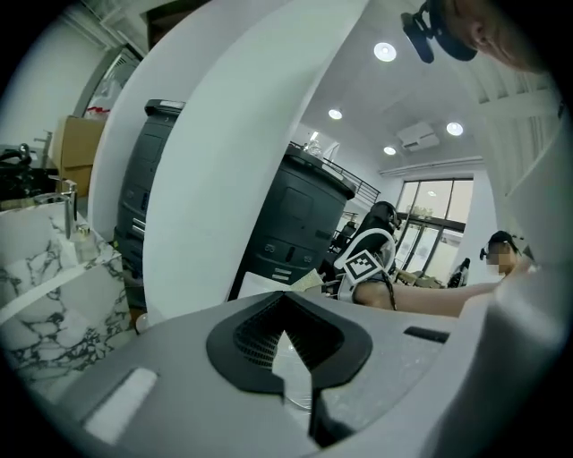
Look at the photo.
Q: Determine the distance from the spot at pixel (390,148) to the spot at pixel (192,261). [centimeters] Format: JSON
A: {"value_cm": 678.9}
Q: Determine the distance from the spot at pixel (298,178) to the spot at pixel (228,134). [centimeters] Format: JSON
A: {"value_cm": 46.5}
Q: Determine the distance from the spot at pixel (355,182) to the spot at pixel (409,208). [centimeters] Format: JSON
A: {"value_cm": 257.3}
Q: Depth of the spot at pixel (390,148) from the viewer in centimeters? Format: JSON
A: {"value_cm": 420.5}
